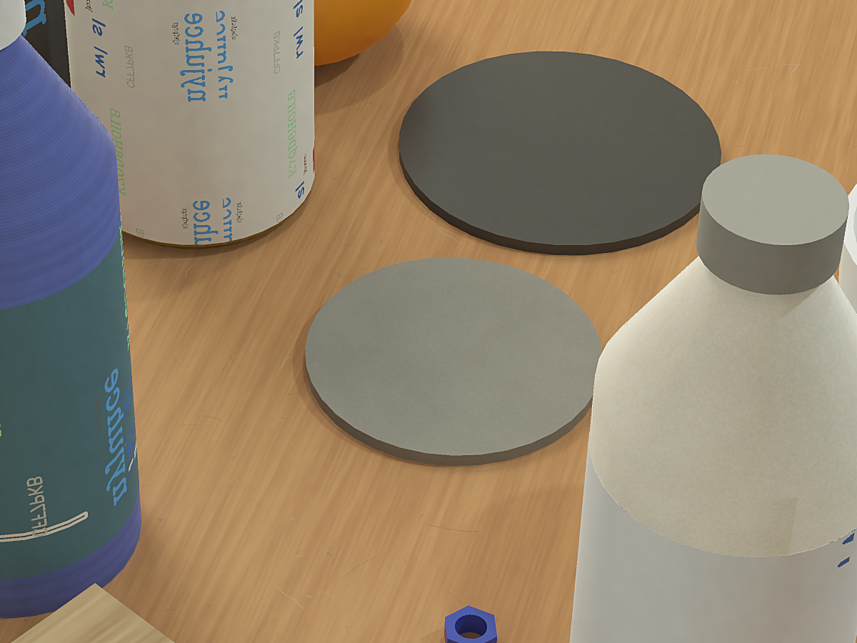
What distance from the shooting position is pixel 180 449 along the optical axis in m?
0.70

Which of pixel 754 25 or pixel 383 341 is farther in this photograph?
pixel 754 25

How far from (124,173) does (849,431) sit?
0.30m

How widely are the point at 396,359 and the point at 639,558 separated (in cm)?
19.4

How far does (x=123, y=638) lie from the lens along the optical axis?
2.048 feet

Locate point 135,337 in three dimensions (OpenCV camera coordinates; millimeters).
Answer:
(-86, 5, 740)

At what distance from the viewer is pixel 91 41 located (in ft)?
2.39

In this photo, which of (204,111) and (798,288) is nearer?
(798,288)

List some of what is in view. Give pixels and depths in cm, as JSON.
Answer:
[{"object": "coaster", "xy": [558, 153], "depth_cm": 80.6}]

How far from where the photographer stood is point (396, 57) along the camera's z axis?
0.85 meters

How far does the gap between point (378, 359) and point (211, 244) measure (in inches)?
2.84

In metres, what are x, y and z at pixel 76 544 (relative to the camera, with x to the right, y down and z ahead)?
(-0.090, 0.057, 0.647)

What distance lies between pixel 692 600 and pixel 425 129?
0.985ft

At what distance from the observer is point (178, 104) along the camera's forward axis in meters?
0.73

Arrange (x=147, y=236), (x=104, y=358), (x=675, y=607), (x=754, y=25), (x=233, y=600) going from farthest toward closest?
(x=754, y=25) > (x=147, y=236) > (x=233, y=600) > (x=104, y=358) > (x=675, y=607)

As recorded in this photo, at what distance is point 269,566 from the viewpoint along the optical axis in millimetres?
671

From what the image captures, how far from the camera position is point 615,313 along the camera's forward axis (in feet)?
2.47

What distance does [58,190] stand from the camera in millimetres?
581
